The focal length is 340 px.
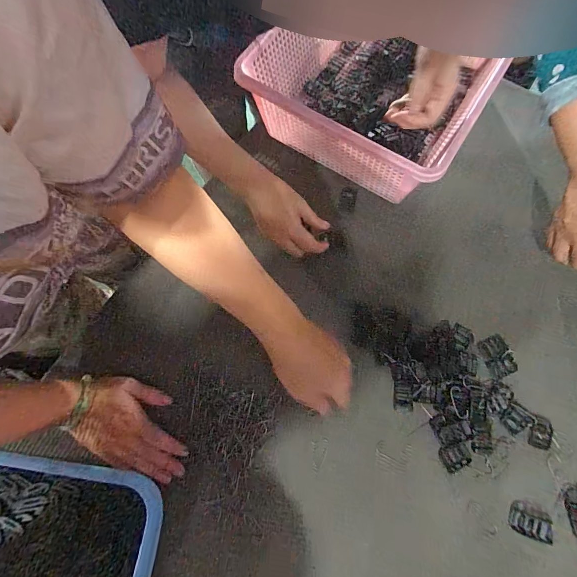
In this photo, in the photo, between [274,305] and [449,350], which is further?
[449,350]

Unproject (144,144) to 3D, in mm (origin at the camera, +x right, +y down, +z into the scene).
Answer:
(-100, -100, 242)

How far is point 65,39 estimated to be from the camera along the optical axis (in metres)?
0.148

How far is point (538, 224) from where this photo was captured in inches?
19.85

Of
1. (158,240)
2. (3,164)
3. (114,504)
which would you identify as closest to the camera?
(3,164)

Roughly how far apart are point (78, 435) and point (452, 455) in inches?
18.41

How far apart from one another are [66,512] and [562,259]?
701 mm

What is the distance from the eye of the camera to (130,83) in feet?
0.660

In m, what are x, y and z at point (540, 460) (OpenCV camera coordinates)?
(0.319, 0.218, 0.410)

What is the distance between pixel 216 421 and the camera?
1.447 ft

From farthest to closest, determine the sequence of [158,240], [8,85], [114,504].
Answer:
[114,504]
[158,240]
[8,85]

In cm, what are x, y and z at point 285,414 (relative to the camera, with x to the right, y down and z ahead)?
(-0.4, 16.8, 44.9)

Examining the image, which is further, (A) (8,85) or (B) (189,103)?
(B) (189,103)

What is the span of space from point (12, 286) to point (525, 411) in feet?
1.812

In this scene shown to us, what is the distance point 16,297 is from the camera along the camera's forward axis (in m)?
0.243

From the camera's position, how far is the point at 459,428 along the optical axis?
1.388 ft

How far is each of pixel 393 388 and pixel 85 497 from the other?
0.403 metres

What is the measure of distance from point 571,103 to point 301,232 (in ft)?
1.194

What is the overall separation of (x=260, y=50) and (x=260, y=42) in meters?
0.012

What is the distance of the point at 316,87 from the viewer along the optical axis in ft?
1.945

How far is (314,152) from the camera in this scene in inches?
20.49

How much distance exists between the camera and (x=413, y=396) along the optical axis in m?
0.438

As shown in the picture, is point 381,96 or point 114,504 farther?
point 381,96
